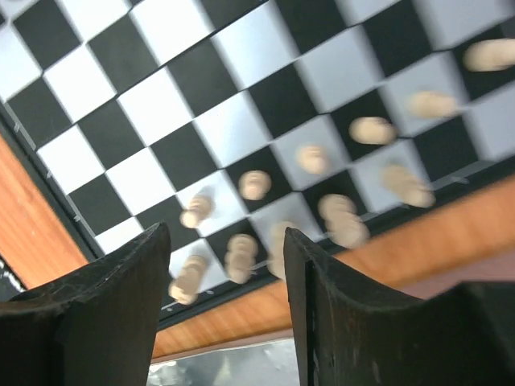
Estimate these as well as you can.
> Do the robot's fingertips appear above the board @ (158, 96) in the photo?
no
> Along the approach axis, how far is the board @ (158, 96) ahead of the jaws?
100 millimetres
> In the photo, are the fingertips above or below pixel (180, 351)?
above
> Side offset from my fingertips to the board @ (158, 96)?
44 millimetres to the left
